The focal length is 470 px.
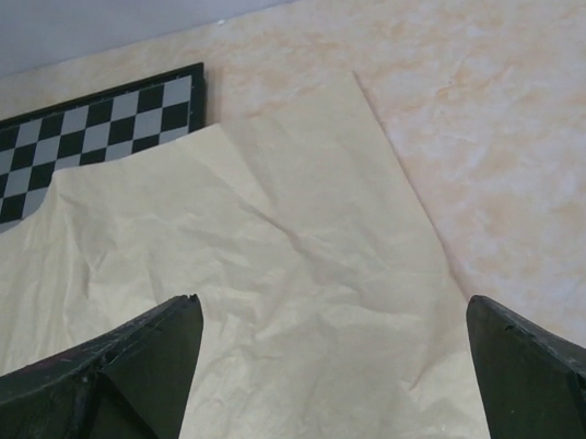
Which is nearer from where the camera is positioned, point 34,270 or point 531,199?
point 531,199

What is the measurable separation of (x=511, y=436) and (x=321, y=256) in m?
0.338

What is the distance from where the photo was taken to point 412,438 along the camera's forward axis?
35.2 centimetres

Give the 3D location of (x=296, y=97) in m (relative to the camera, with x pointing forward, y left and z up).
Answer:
(0.530, -0.006, 0.134)

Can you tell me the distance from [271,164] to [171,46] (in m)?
0.257

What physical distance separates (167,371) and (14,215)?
54.9 cm

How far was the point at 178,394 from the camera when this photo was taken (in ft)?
0.423

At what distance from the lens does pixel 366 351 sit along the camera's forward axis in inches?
15.39

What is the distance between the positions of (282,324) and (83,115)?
0.381 meters

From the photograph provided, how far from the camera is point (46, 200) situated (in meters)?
0.519

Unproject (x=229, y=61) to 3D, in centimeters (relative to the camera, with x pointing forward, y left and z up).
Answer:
(58.9, 7.5, 19.0)

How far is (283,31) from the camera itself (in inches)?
22.72

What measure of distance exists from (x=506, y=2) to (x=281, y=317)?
396 mm

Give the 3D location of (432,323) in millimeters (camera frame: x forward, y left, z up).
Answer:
(378, -115, -86)

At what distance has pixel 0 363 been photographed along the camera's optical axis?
49.9 cm

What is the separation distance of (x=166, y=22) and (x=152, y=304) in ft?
1.252

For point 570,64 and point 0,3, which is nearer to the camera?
point 570,64

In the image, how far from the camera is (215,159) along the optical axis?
0.509 meters

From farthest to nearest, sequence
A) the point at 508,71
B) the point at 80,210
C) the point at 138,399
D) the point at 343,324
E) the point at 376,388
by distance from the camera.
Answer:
the point at 80,210 → the point at 508,71 → the point at 343,324 → the point at 376,388 → the point at 138,399

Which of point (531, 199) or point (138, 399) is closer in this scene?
point (138, 399)

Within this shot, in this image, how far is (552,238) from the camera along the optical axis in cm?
37.1

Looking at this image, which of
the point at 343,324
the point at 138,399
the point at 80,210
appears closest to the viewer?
the point at 138,399

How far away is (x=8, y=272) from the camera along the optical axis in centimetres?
53.6
